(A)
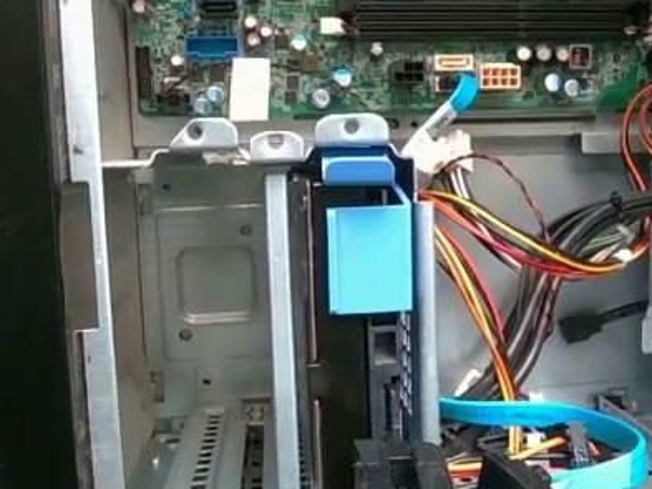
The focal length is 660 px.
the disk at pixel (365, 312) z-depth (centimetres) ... 16
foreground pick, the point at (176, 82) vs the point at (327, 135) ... point at (327, 135)
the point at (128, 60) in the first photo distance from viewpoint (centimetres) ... 28
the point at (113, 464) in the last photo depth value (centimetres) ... 15
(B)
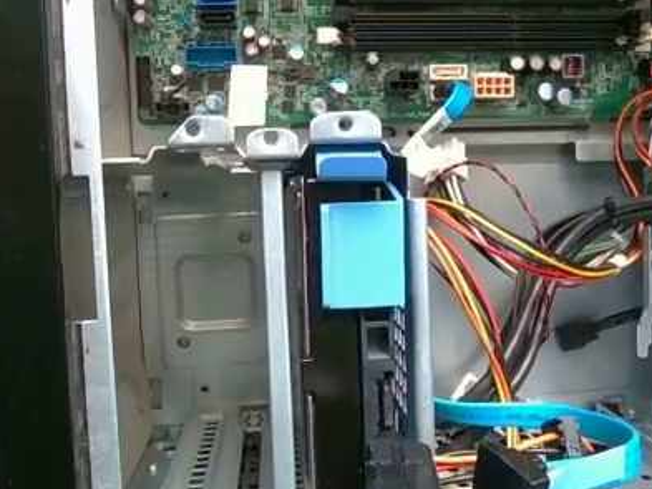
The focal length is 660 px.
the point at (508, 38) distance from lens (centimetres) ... 29
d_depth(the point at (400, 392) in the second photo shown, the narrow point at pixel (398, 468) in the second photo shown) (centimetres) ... 3
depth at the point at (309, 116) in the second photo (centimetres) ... 30
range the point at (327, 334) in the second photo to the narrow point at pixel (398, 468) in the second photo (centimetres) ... 4
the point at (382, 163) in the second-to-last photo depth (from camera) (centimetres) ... 15
